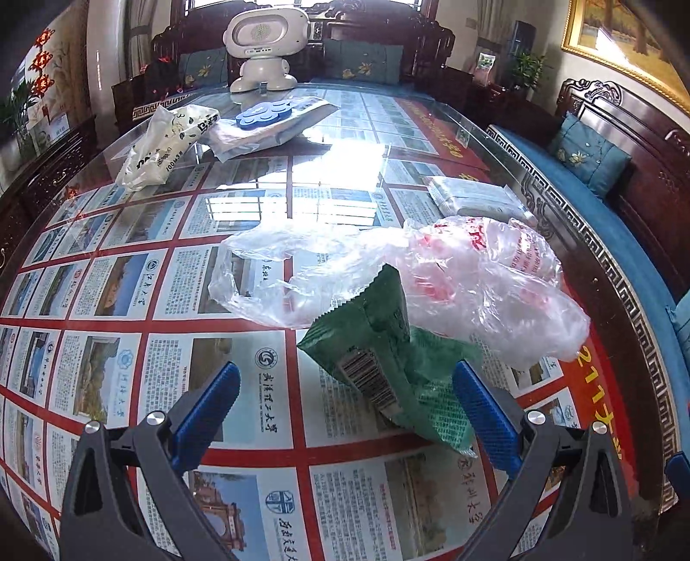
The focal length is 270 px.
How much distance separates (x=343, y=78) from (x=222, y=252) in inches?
67.51

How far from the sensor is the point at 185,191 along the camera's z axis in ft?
0.793

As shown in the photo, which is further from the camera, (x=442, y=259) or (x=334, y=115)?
(x=334, y=115)

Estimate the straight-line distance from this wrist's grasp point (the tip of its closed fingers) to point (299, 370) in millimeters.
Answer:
32

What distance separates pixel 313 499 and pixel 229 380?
7.4 cm

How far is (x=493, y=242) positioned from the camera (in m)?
0.115

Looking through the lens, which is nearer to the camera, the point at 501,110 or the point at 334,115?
the point at 334,115

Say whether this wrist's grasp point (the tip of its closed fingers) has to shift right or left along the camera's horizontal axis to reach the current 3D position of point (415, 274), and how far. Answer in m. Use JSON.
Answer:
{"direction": "right", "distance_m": 0.033}

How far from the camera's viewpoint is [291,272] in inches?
7.33

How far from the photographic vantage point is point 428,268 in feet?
0.406

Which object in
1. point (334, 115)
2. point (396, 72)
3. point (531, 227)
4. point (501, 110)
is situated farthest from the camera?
point (396, 72)

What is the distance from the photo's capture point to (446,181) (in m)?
0.271

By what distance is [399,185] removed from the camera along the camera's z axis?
0.928 feet

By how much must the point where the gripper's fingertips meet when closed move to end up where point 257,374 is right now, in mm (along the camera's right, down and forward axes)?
(-50, 14, 8)

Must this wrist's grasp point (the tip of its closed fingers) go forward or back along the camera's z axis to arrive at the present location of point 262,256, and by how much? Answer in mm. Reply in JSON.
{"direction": "forward", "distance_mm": 62}

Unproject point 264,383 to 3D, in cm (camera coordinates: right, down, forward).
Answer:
(-4.6, 5.3, 13.6)

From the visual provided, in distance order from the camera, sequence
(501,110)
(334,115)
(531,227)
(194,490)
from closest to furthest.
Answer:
(194,490) < (531,227) < (334,115) < (501,110)

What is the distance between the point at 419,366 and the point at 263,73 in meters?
0.857

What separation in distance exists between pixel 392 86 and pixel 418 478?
1.892m

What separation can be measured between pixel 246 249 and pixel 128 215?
0.567 feet

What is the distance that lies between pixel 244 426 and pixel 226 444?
1.5cm

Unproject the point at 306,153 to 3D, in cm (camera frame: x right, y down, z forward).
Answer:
(-5.2, -17.7, 31.4)

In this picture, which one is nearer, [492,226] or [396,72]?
[492,226]

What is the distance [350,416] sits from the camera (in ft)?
0.430

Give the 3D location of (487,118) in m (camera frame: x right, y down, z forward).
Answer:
(0.740, -0.887, 1.038)

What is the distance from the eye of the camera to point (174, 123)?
0.237 meters

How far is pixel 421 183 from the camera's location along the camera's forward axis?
29.7 cm
